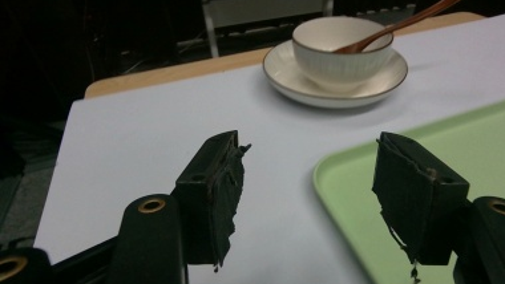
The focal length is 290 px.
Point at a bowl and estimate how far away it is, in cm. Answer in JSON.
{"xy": [339, 72], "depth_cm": 30.8}
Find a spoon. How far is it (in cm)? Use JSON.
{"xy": [364, 41], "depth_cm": 33.8}
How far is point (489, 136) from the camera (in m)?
0.29
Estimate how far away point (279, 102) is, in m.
0.36
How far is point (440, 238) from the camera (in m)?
0.08
